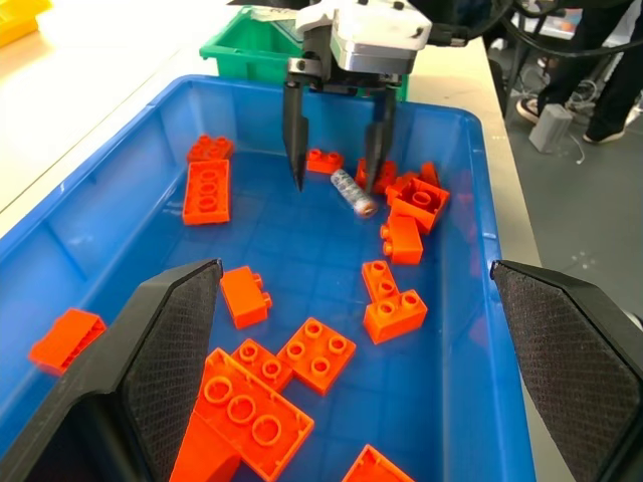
Question: From where this photo was taken, how far away is point <559, 377>?
Answer: Somewhere near 0.074 metres.

Question: Estimate the distance between the camera and point <571, 266>.
Answer: Roughly 1.212 metres.

Question: Point <256, 400> is how far from the camera?
Answer: The camera is 0.177 metres from point <256, 400>.

Question: How far into the scene is point <112, 105>, counting from the camera?
Answer: The depth is 0.402 metres.

Question: From point <559, 377>, how far is point <60, 283>?
Answer: 0.228 metres

Question: In this picture, how far from the camera is point <60, 283>?
Answer: Depth: 0.209 metres.

Question: distance point <571, 266> and point <79, 309>
Answer: 1.344 metres or so.

